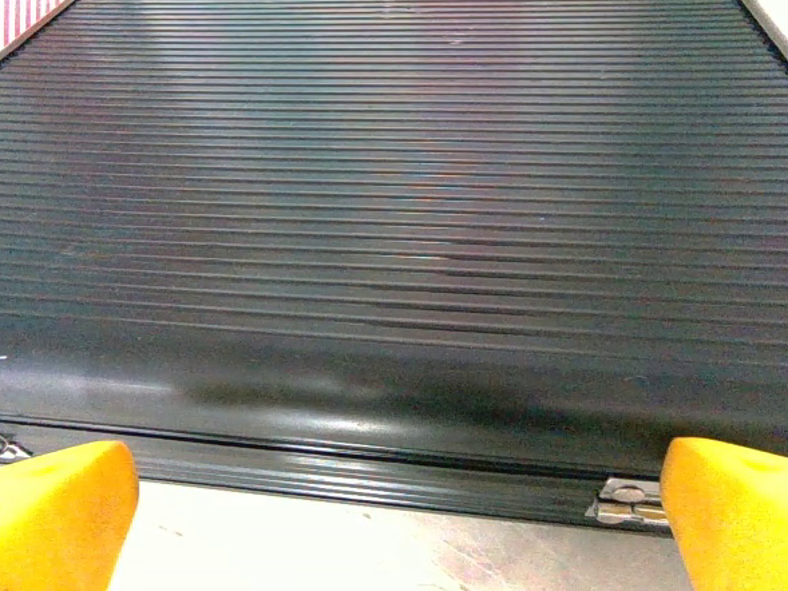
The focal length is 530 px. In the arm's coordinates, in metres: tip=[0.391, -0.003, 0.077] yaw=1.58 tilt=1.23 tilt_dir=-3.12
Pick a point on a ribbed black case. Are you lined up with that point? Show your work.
Ribbed black case: pixel (400, 190)
Spot straight below the gripper: (403, 566)
Gap right in the image: about 0.002 m
Gap up in the image: about 0.068 m
Image right, in the arm's axes = (cos(yaw), sin(yaw)) = (cos(1.58), sin(1.58)) = (-0.009, 1.000)
Image up, in the arm's axes = (-sin(yaw), cos(yaw)) = (-1.000, -0.009)
Move = gap right * image right + gap up * image up = 0.002 * (-0.009, 1.000) + 0.068 * (-1.000, -0.009) = (-0.068, 0.001) m
Target = tip + move = (0.391, -0.003) + (-0.068, 0.001) = (0.323, -0.002) m
Length of the move = sqrt((-0.068)^2 + 0.001^2) = 0.068 m
Lined up (within 0.02 m)? 0.068 >= 0.02, so no
